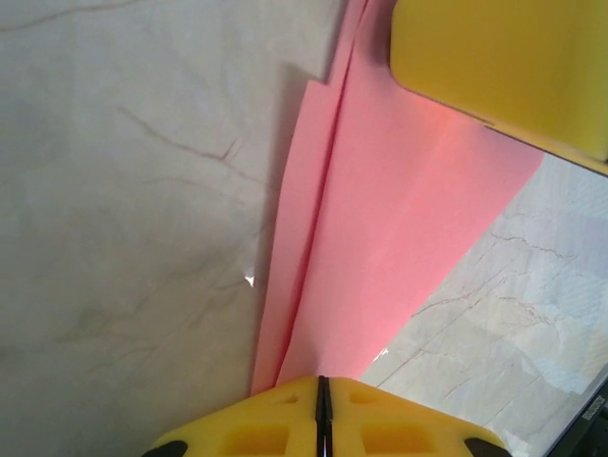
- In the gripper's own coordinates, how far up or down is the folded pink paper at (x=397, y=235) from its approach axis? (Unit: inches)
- The up/down offset of the folded pink paper at (x=397, y=235) from the tool axis, in the end effector's frame, is 1.2 in up.
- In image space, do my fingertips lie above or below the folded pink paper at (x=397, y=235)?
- In the image, the fingertips are below the folded pink paper at (x=397, y=235).
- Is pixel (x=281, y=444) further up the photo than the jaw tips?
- No.
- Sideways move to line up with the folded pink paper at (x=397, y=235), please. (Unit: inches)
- Measured left/right from the fingertips, the folded pink paper at (x=397, y=235) sits 0.7 in right.
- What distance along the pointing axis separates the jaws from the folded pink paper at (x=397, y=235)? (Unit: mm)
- Along the gripper's pointing direction, the folded pink paper at (x=397, y=235) lies ahead of the fingertips by 23 mm.
